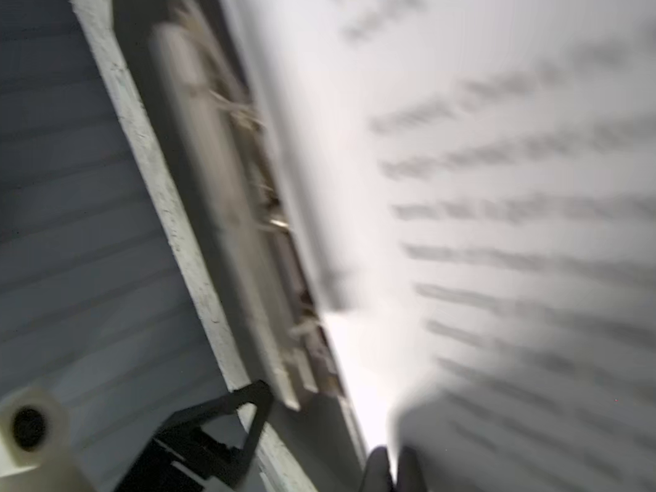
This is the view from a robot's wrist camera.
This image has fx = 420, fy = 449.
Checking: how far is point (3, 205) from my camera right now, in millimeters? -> 614
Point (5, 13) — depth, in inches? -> 24.1
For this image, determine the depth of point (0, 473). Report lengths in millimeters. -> 221
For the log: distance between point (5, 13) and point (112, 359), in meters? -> 0.455
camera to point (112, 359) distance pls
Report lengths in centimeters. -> 66.1
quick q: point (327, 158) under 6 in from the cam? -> yes
